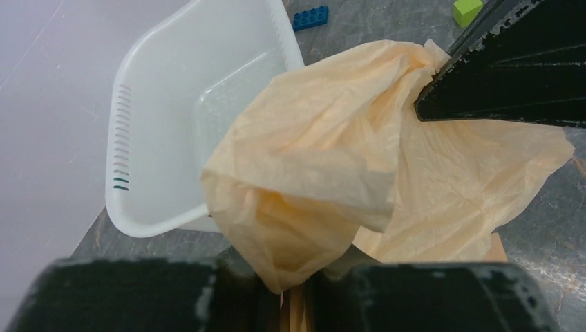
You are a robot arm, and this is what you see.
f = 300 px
1. 7 inches: is the surface at (267, 195) farther than that from the camera?
A) Yes
B) No
B
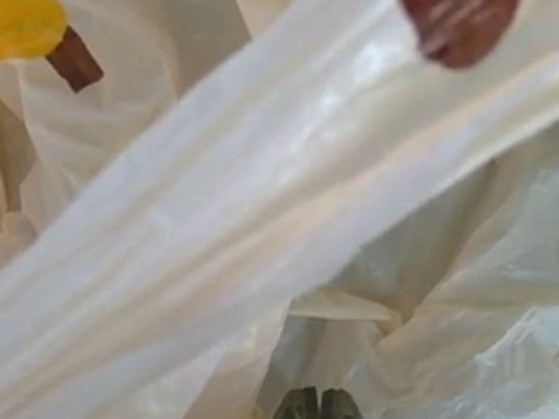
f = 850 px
2. 2.7 inches: is the surface at (55, 127) farther than that from the camera?
A) Yes
B) No
A
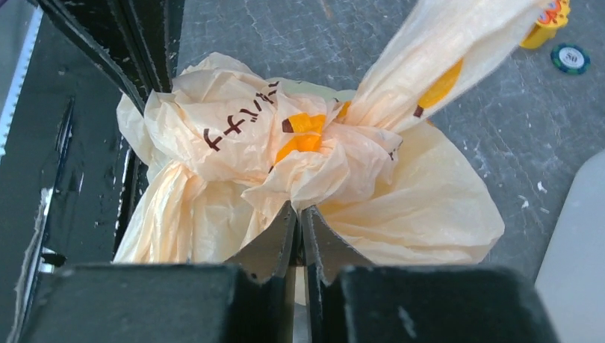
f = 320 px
3. 7 inches: is the surface at (548, 42) farther than that from the camera?
A) No
B) Yes
B
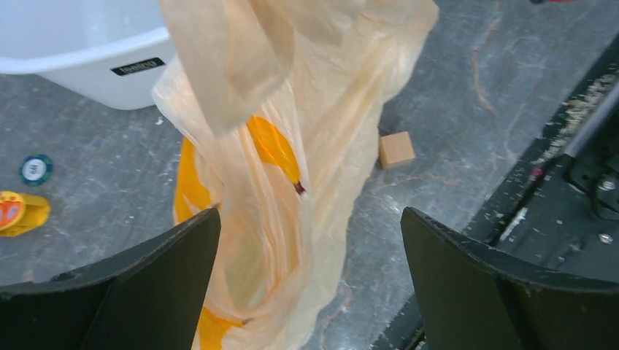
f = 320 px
4. 6 inches: is the surface at (501, 206) farther than that from the camera?
A) No
B) Yes
B
